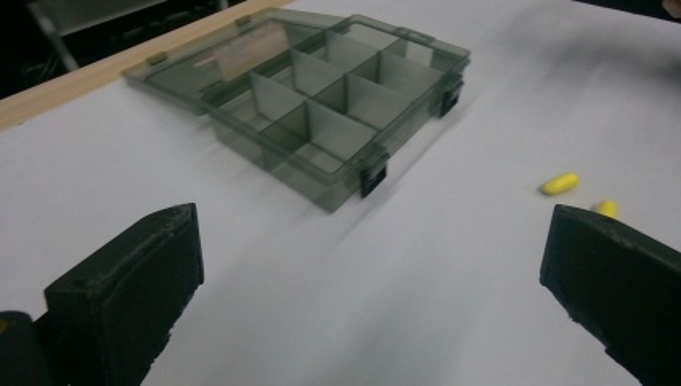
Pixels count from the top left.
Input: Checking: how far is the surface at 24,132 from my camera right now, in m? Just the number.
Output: 0.297
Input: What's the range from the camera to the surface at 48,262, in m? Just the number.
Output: 0.220
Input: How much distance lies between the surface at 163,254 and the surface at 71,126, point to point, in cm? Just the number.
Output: 31.8
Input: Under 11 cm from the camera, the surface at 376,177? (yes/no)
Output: no
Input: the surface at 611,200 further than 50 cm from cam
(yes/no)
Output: no
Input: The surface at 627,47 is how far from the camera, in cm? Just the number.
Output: 40.5
